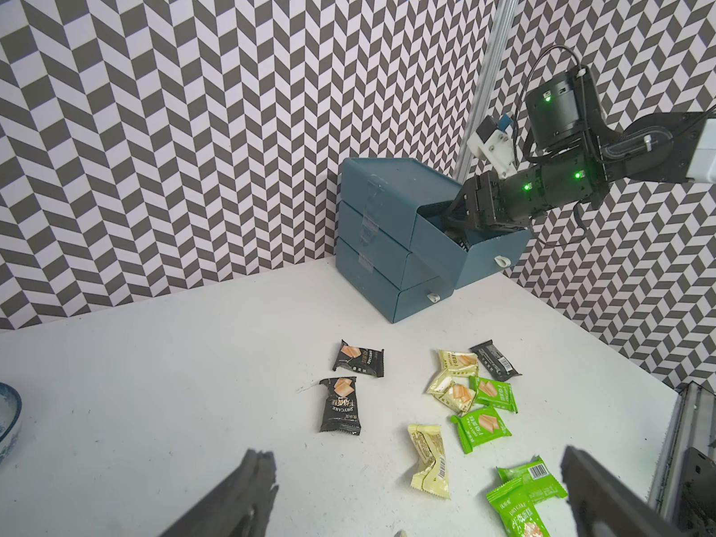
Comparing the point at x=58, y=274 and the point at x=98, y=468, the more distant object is the point at x=58, y=274.
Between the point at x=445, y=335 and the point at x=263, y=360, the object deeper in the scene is the point at x=445, y=335.
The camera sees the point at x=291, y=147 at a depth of 23.0 inches.
